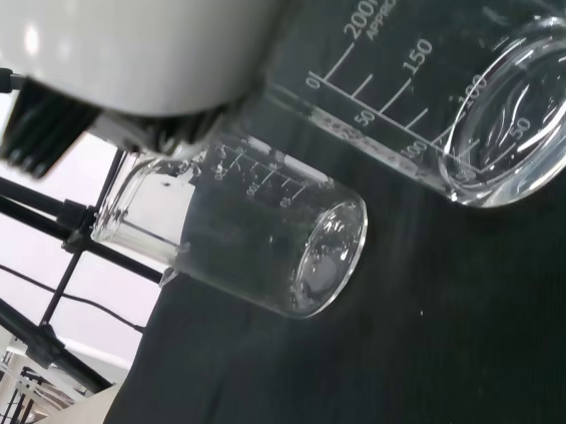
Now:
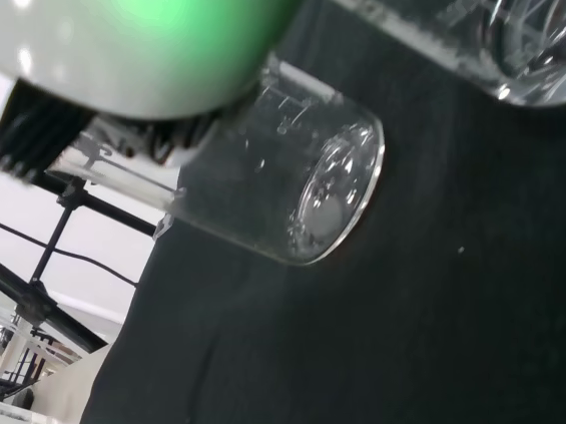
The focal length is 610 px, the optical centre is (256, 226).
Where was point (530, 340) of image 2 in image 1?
[468, 381]
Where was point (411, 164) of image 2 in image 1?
[387, 240]
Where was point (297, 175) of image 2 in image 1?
[295, 243]
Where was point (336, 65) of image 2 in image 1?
[327, 146]
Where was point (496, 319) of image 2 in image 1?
[446, 365]
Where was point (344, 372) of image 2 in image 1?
[335, 407]
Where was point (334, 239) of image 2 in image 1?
[327, 297]
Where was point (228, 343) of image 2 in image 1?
[236, 383]
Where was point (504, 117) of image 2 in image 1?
[455, 211]
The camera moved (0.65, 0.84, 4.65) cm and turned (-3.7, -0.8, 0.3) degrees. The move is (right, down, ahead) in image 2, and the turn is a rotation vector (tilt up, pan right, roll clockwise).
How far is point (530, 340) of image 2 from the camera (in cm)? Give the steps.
In image 1: (468, 381)
Lens distortion: small
With the camera's turn undone = (468, 381) rotated by (3.7, 0.8, -0.3) degrees = (475, 339)
Disparity in x = 475 - 530 = -55 px
Pixels from centre = 475 - 256 = 219 px
Depth = (focal length × move right - pixels from centre × move ahead) / disparity = (610 × 0.65 - 219 × 4.65) / (-55) = (396.5 - 1018.35) / (-55) = -621.85 / (-55) = 11.3 cm
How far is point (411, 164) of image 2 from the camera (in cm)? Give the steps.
In image 1: (387, 240)
Lens distortion: small
With the camera's turn undone = (387, 240) rotated by (3.7, 0.8, -0.3) degrees = (396, 200)
Disparity in y = 200 - 164 = 36 px
Pixels from centre = 200 - 226 = -26 px
Depth = (focal length × move down - pixels from centre × move ahead) / disparity = (610 × 0.84 - (-26) × 4.65) / 36 = (512.4 - (-120.9)) / 36 = 633.3 / 36 = 17.6 cm
